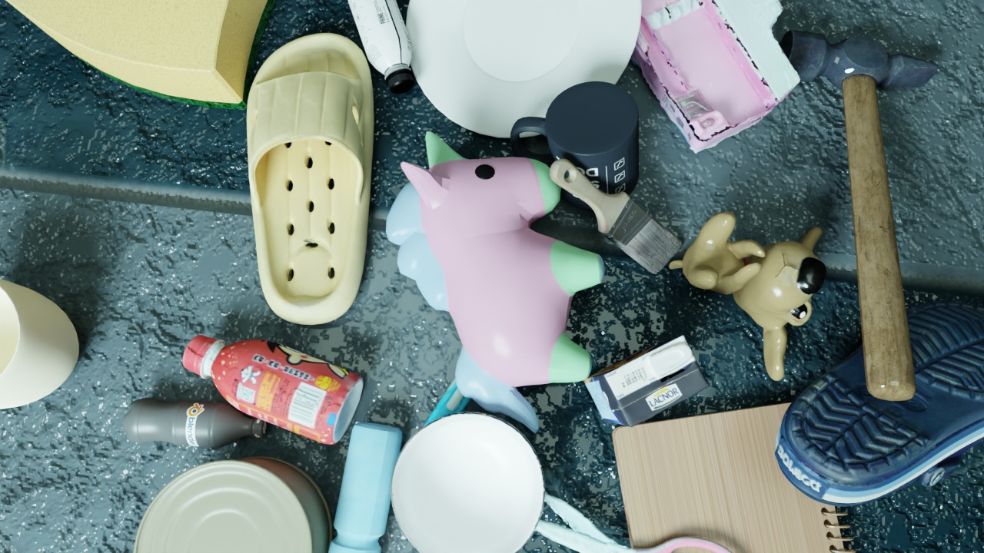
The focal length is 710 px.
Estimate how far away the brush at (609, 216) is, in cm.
55.9
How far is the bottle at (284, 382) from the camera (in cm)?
56.2
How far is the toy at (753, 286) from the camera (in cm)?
55.4
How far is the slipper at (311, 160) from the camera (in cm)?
58.6
